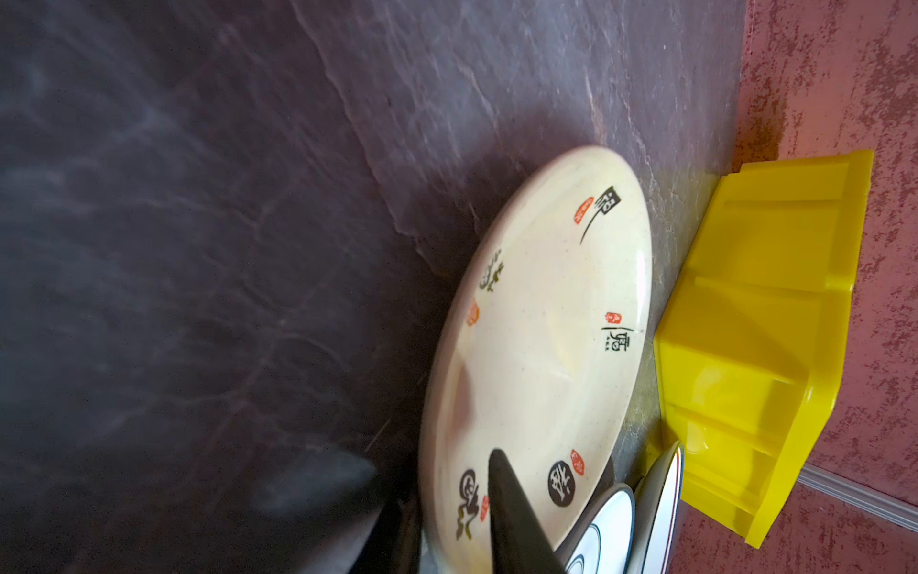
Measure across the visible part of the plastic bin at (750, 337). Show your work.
Real span ≈ 39.4 cm
Edge pixels: (723, 524), (776, 161)
Apparent span = √((776 − 723)² + (524 − 161)²) = 367 px
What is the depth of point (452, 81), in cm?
8.4
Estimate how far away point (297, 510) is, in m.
0.07
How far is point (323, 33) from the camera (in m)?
0.06
